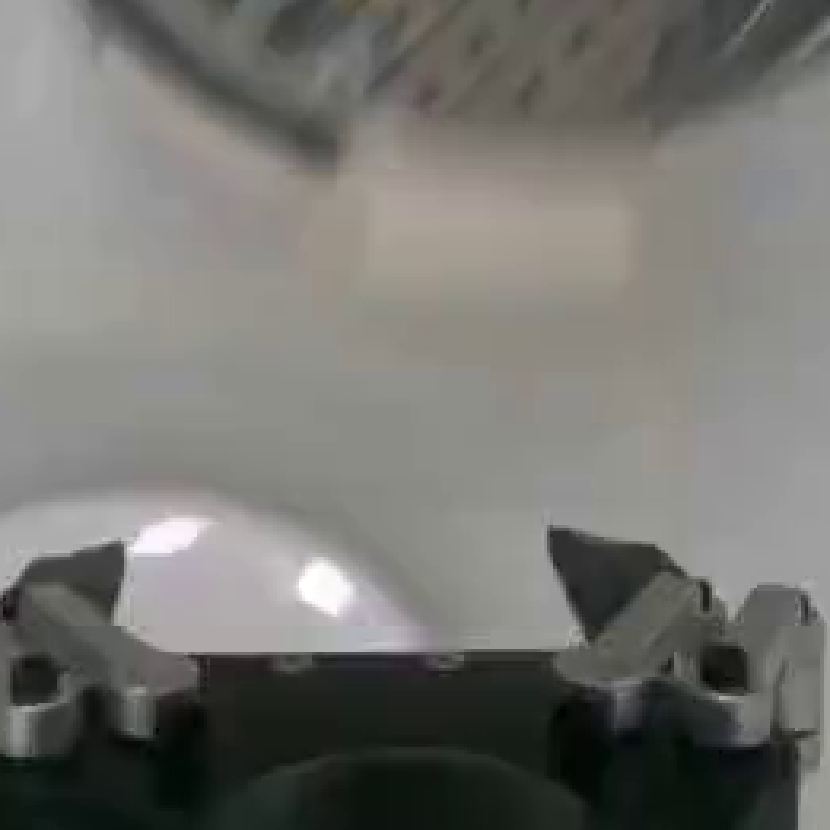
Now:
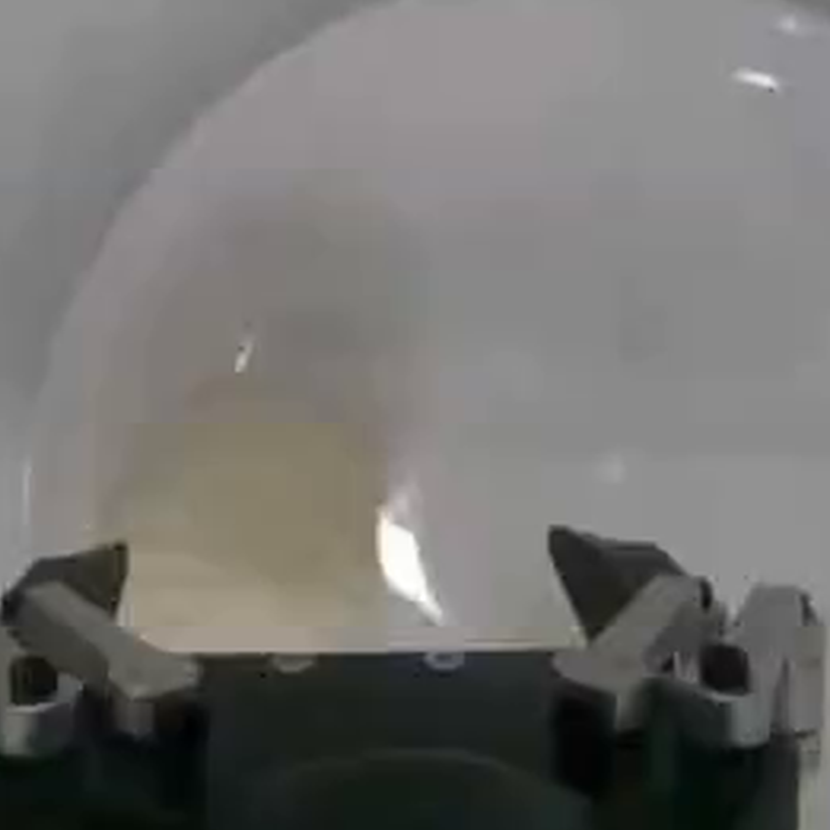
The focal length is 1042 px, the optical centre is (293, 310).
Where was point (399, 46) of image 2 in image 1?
[15, 524]
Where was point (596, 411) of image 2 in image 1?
hidden
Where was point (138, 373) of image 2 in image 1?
out of view
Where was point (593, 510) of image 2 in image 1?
out of view
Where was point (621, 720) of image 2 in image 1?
on the gripper
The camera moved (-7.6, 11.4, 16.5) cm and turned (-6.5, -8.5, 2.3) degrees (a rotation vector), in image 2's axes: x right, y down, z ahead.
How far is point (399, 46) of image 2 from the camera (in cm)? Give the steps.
Same point in image 1: (15, 524)
Lens distortion: small
With the camera's turn undone = (15, 524) rotated by (6.5, 8.5, -2.3) degrees = (185, 406)
Disparity in y = 406 - 46 = 360 px
Pixels from centre = 406 - 310 = 96 px
Depth = (focal length × move down - pixels from centre × move ahead) / disparity = (1042 × 11.4 - 96 × 16.5) / 360 = (11878.8 - 1584) / 360 = 10294.8 / 360 = 28.6 cm
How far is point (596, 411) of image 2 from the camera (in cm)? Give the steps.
Same point in image 1: hidden, so can't triangulate
Depth by eye ≈ 30.9 cm
